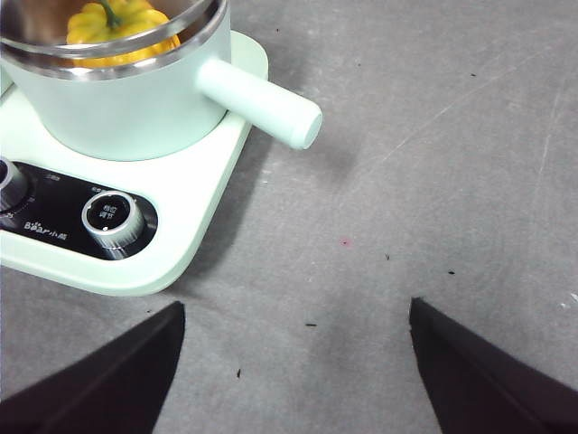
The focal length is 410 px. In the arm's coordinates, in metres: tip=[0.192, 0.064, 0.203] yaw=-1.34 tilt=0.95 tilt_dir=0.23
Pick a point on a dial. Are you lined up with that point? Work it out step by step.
Dial: pixel (112, 217)
Spot straight below the gripper: (293, 408)
Error right in the picture ≈ -0.116 m
Error up in the picture ≈ 0.097 m
Picture right, in the arm's axes = (cos(yaw), sin(yaw)) = (cos(-1.34), sin(-1.34)) = (0.229, -0.973)
Picture up, in the arm's axes = (-sin(yaw), cos(yaw)) = (0.973, 0.229)
Move = error right × picture right + error up × picture up = -0.116 × (0.229, -0.973) + 0.097 × (0.973, 0.229) = (0.068, 0.135) m
Target = tip + move = (0.192, 0.064) + (0.068, 0.135) = (0.260, 0.199) m
Distance to move = √(0.068² + 0.135²) = 0.151 m
Lined up (within 0.02 m)? 0.151 ≥ 0.02, so no
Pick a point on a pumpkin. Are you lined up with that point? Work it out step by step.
Pumpkin: pixel (116, 25)
Spot straight below the gripper: (293, 408)
Error right in the picture ≈ -0.131 m
Error up in the picture ≈ 0.233 m
Picture right, in the arm's axes = (cos(yaw), sin(yaw)) = (cos(-1.34), sin(-1.34)) = (0.229, -0.973)
Picture up, in the arm's axes = (-sin(yaw), cos(yaw)) = (0.973, 0.229)
Move = error right × picture right + error up × picture up = -0.131 × (0.229, -0.973) + 0.233 × (0.973, 0.229) = (0.197, 0.181) m
Target = tip + move = (0.192, 0.064) + (0.197, 0.181) = (0.389, 0.245) m
Distance to move = √(0.197² + 0.181²) = 0.268 m
Lined up (within 0.02 m)? 0.268 ≥ 0.02, so no
